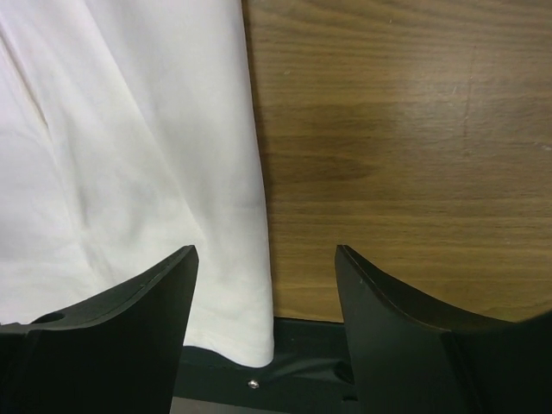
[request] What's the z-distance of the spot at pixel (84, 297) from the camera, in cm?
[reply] 25.2
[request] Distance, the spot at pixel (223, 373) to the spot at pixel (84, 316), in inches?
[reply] 9.1
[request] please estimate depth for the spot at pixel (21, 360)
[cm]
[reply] 5.0
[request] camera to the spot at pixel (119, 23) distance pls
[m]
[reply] 0.141
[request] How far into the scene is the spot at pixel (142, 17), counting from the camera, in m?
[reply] 0.138
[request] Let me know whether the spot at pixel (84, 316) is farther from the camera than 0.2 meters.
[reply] no
